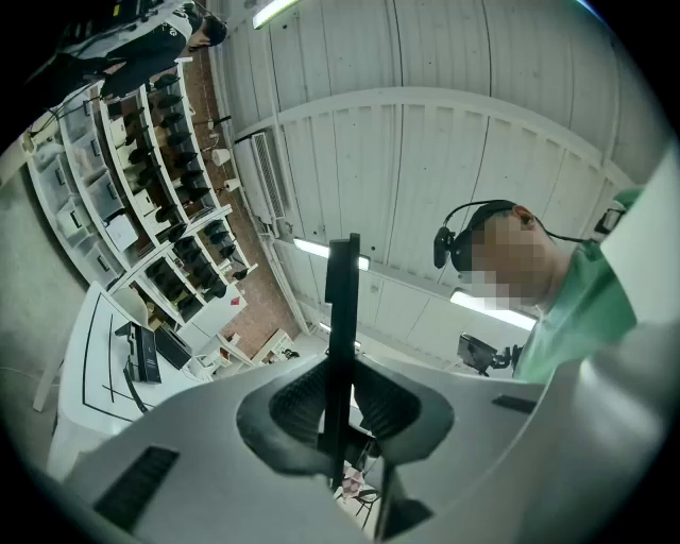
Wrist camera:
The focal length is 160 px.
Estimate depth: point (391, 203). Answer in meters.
1.717 m
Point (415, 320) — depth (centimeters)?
266.0 cm
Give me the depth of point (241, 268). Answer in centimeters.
267.0 cm
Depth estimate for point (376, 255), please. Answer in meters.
2.314 m
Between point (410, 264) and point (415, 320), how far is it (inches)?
47.7 in
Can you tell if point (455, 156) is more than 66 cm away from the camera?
yep
